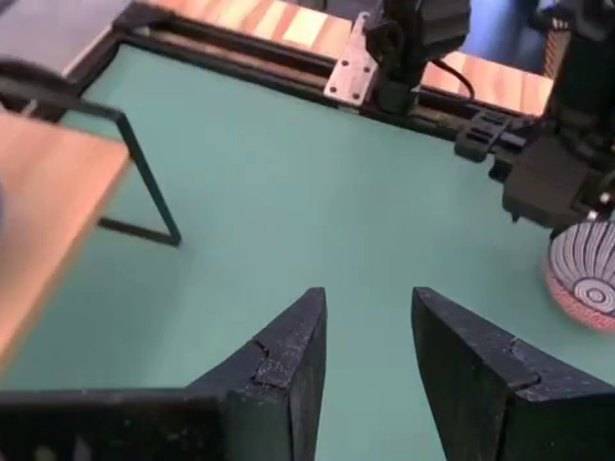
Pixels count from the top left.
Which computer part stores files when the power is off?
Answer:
A hard drive or SSD
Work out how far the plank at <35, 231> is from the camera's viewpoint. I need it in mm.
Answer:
~271 mm
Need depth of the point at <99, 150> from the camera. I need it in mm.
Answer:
~305 mm
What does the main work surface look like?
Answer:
It is a plain, smooth green surface with a dark frame along its far edge.
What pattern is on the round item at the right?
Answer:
It has thin dark stripes on a pale surface.
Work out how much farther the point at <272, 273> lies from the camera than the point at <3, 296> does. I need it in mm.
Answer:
~183 mm
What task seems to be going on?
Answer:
Robot tabletop manipulation
